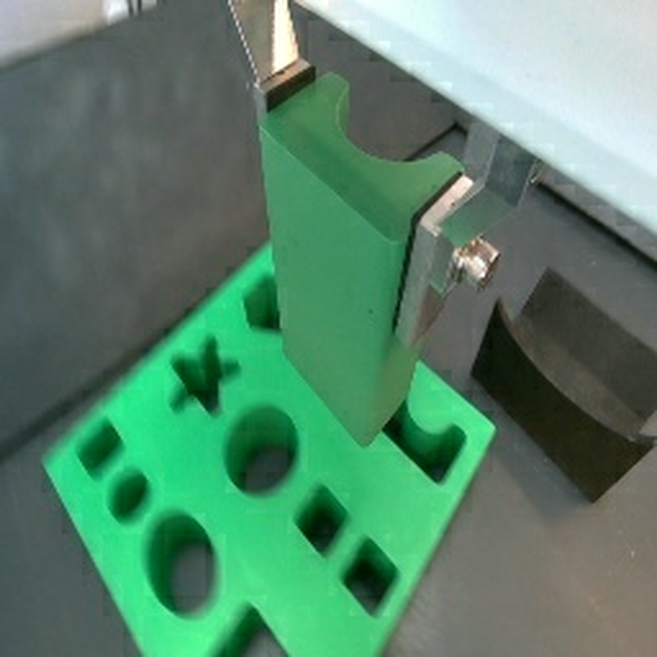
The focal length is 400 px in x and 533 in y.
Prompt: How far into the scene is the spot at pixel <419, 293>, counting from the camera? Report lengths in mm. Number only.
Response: 120

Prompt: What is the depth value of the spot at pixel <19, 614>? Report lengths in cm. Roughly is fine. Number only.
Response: 28

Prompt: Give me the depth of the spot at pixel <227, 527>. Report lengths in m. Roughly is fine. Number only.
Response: 0.26

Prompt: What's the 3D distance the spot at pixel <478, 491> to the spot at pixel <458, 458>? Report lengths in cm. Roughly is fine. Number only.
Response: 6

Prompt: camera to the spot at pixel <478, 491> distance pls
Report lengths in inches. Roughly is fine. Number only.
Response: 12

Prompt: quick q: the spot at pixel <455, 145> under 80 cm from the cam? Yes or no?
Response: Yes.

